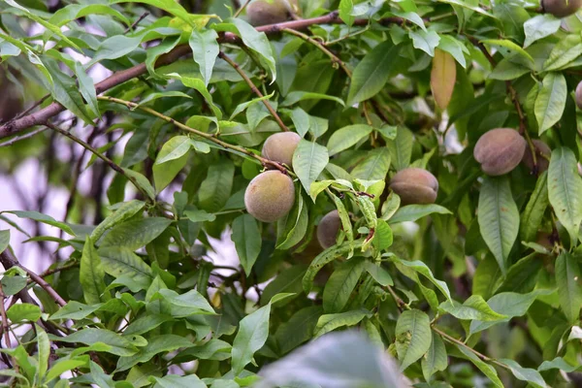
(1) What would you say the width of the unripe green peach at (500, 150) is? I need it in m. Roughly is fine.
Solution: It measures about 0.04 metres.
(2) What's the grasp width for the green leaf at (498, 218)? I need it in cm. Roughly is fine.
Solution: That'd be about 4 centimetres.
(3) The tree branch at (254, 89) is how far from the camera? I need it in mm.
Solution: Its depth is about 1076 millimetres.
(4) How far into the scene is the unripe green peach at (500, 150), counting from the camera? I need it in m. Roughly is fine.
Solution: Estimated at 1.10 metres.
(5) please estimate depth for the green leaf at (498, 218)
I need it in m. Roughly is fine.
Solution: Around 1.10 metres.
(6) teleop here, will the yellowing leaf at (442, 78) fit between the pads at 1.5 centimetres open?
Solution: Nope
